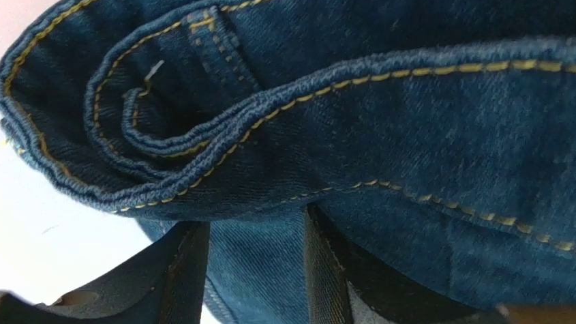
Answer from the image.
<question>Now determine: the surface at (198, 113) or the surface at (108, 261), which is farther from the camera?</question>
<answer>the surface at (108, 261)</answer>
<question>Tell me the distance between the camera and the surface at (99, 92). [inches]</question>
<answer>4.5 in</answer>
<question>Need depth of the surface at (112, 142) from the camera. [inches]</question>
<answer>4.5 in</answer>
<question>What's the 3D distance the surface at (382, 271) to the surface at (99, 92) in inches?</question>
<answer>3.3 in</answer>
